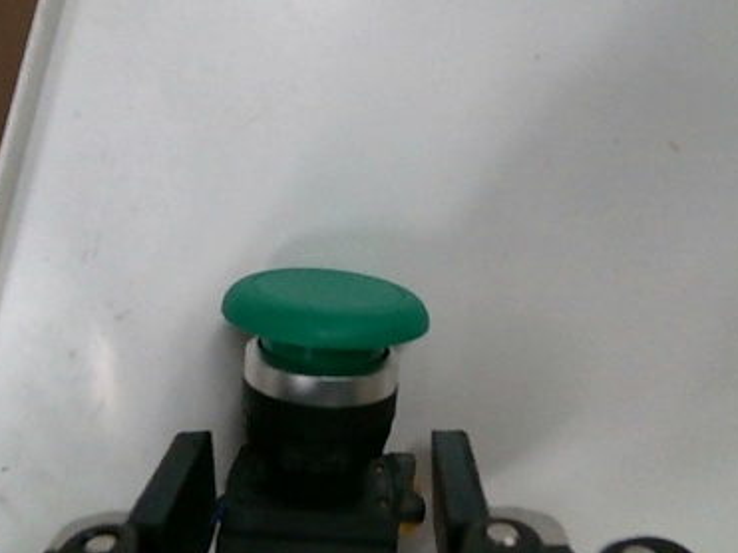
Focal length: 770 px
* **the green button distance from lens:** 136 mm
